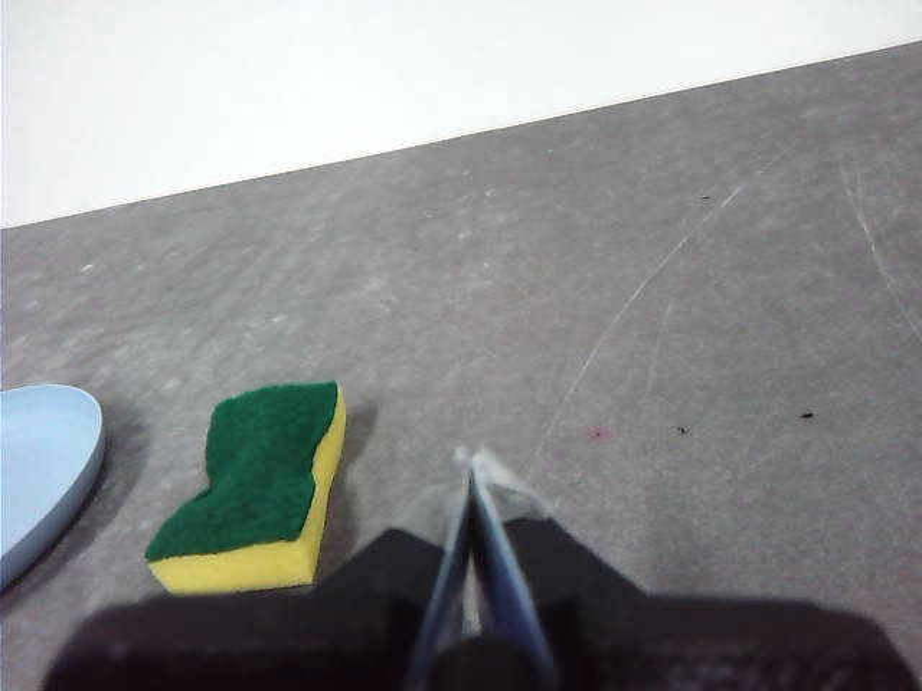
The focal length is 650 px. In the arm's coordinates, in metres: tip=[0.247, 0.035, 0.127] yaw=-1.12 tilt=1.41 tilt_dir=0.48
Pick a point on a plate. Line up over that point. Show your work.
Plate: at (42, 470)
Where the gripper would land: below the picture
Offset right in the picture ≈ -0.268 m
Offset up in the picture ≈ 0.182 m
Picture right, in the arm's axes = (cos(yaw), sin(yaw)) = (cos(-1.12), sin(-1.12)) = (0.436, -0.900)
Picture up, in the arm's axes = (-sin(yaw), cos(yaw)) = (0.900, 0.436)
Move = offset right × picture right + offset up × picture up = -0.268 × (0.436, -0.900) + 0.182 × (0.900, 0.436) = (0.047, 0.321) m
New position = tip + move = (0.247, 0.035) + (0.047, 0.321) = (0.294, 0.356) m
Length of the move = √(0.047² + 0.321²) = 0.324 m
Lined up to begin with (within 0.02 m)? 0.324 ≥ 0.02, so no
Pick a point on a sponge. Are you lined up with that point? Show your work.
Sponge: at (260, 481)
Where the gripper would land: below the picture
Offset right in the picture ≈ -0.107 m
Offset up in the picture ≈ 0.109 m
Picture right, in the arm's axes = (cos(yaw), sin(yaw)) = (cos(-1.12), sin(-1.12)) = (0.436, -0.900)
Picture up, in the arm's axes = (-sin(yaw), cos(yaw)) = (0.900, 0.436)
Move = offset right × picture right + offset up × picture up = -0.107 × (0.436, -0.900) + 0.109 × (0.900, 0.436) = (0.051, 0.144) m
New position = tip + move = (0.247, 0.035) + (0.051, 0.144) = (0.298, 0.179) m
Length of the move = √(0.051² + 0.144²) = 0.153 m
Lined up (within 0.02 m)? 0.153 ≥ 0.02, so no
